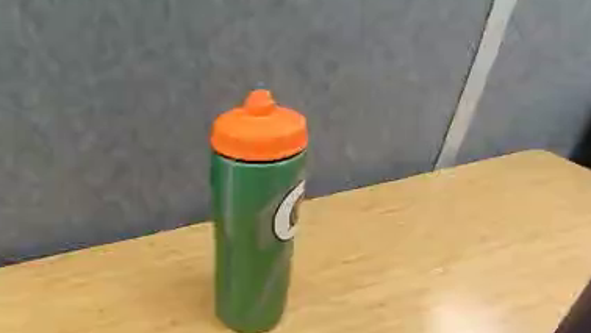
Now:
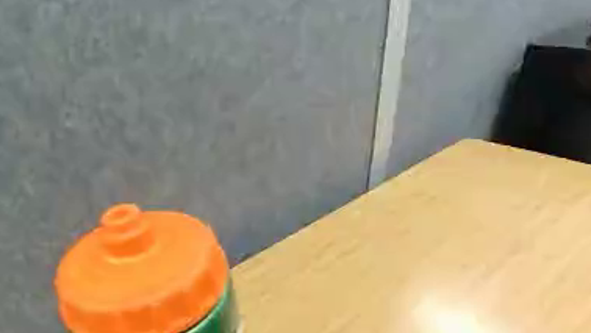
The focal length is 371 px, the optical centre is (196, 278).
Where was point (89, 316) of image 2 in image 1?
[231, 140]
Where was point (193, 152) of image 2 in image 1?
[291, 100]
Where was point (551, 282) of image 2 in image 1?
[552, 266]
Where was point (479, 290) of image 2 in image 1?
[489, 257]
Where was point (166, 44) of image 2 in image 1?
[295, 10]
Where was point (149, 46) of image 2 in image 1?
[283, 9]
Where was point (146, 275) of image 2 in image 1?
[266, 125]
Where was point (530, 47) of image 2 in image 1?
out of view
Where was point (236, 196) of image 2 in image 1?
[315, 146]
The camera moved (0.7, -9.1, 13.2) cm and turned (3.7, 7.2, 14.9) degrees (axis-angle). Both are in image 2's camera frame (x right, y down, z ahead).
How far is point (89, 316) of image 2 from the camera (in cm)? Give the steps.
Same point in image 1: (231, 140)
Lens distortion: small
Without the rotation = (231, 140) rotated by (-3.7, -7.2, -14.9) degrees = (152, 168)
Shift in y = 168 - 316 = -148 px
Pixels from centre = 168 - 278 = -110 px
Depth = (focal length · move down - pixels from centre · move ahead) / shift = (371 · (-9.1) - (-110) · 13.2) / (-148) = (-3376.1 - (-1452)) / (-148) = -1924.1 / (-148) = 13.0 cm
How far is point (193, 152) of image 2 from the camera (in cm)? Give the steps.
Same point in image 1: (291, 100)
Lens distortion: small
Without the rotation = (291, 100) rotated by (-3.7, -7.2, -14.9) degrees = (198, 119)
Shift in y = 119 - 152 = -33 px
Pixels from centre = 119 - 278 = -159 px
Depth = (focal length · move down - pixels from centre · move ahead) / shift = (371 · (-9.1) - (-159) · 13.2) / (-33) = (-3376.1 - (-2098.8)) / (-33) = -1277.3 / (-33) = 38.7 cm
